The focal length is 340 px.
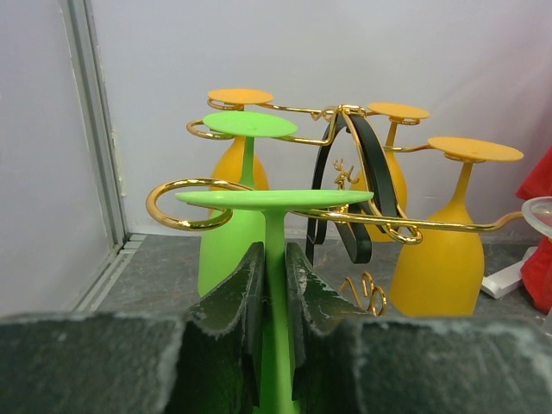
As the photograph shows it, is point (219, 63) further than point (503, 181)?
No

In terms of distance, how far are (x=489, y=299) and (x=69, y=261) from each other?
66.2 centimetres

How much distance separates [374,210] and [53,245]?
0.496 meters

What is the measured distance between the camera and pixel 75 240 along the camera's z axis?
1.804 feet

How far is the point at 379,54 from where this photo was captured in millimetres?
536

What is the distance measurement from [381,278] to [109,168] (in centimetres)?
51.7

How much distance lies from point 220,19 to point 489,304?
0.600m

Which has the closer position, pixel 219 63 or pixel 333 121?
pixel 333 121

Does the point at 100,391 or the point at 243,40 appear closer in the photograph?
the point at 100,391

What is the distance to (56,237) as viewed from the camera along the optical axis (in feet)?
1.645

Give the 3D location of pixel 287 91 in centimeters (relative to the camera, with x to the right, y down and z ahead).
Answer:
(1.1, -19.2, 56.4)

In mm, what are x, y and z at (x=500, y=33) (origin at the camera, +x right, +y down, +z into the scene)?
(344, -271, 521)

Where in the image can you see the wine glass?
[274,259]

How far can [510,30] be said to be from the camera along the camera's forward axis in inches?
20.46

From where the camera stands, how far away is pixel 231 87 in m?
0.564

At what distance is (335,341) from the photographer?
41mm

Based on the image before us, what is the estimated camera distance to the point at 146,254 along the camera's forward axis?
23.28 inches

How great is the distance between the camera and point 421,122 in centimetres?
57.8
